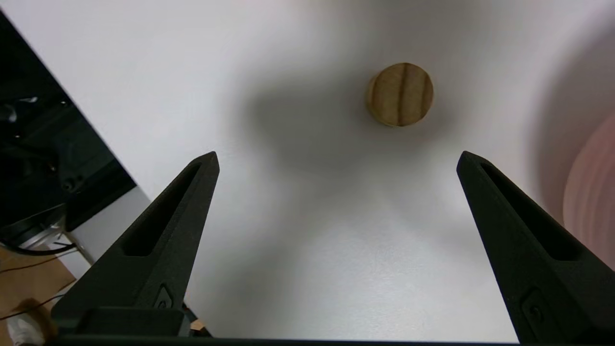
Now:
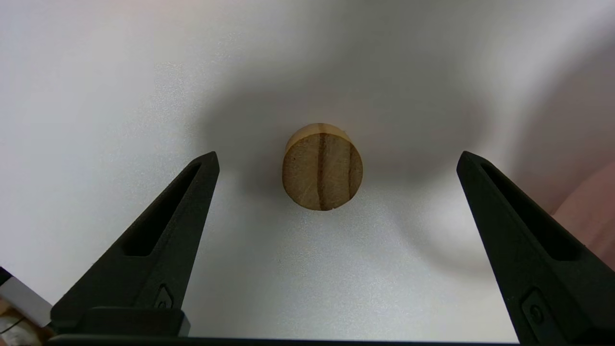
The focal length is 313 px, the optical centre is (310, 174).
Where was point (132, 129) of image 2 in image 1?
[254, 63]
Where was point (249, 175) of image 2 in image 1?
[336, 107]
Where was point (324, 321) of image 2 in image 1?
[381, 246]
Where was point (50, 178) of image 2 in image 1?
[184, 97]
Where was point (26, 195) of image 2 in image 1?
[163, 109]
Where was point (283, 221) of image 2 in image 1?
[358, 149]
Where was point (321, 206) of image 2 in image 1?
[398, 123]
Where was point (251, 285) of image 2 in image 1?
[324, 205]
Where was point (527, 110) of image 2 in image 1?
[559, 72]
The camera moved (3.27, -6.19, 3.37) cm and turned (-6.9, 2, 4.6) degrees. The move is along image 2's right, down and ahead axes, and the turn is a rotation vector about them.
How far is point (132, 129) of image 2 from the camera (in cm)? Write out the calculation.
Match in image 1: (254, 63)
Lens distortion: small
Corrected for the turn = (254, 63) rotated by (6.9, -2, -4.6) degrees = (229, 23)
Shift in y = 23 - 129 = -106 px
Pixels from centre = 23 - 174 = -151 px
Depth = (focal length * move down - pixels from centre * move ahead) / shift = (313 * (-6.19) - (-151) * 3.37) / (-106) = (-1937.47 - (-508.87)) / (-106) = -1428.6 / (-106) = 13.5 cm
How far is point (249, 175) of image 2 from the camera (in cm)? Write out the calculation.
Match in image 1: (336, 107)
Lens distortion: small
Corrected for the turn = (336, 107) rotated by (6.9, -2, -4.6) degrees = (319, 65)
Shift in y = 65 - 175 = -110 px
Pixels from centre = 65 - 174 = -109 px
Depth = (focal length * move down - pixels from centre * move ahead) / shift = (313 * (-6.19) - (-109) * 3.37) / (-110) = (-1937.47 - (-367.33)) / (-110) = -1570.14 / (-110) = 14.3 cm
